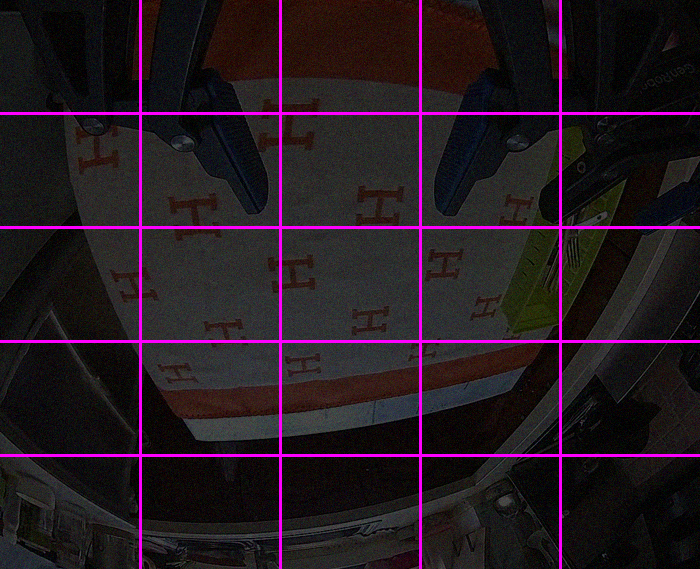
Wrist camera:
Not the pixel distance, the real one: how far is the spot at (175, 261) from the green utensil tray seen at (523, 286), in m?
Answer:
0.413 metres
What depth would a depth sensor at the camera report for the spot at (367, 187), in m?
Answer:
0.293 metres
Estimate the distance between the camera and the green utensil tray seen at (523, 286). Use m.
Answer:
0.390 metres
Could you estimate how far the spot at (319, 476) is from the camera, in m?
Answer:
0.861 metres
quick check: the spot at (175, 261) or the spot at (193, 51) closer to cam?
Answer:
the spot at (193, 51)
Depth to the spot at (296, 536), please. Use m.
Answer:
0.794 metres
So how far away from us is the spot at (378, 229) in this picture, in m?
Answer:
0.324 metres
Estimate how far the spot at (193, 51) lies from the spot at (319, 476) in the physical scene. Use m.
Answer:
1.026 metres
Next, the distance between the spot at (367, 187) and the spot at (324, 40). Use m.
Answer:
0.140 metres
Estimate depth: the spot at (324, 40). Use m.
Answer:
0.203 metres
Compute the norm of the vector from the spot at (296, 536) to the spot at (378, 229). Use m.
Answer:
0.984 metres
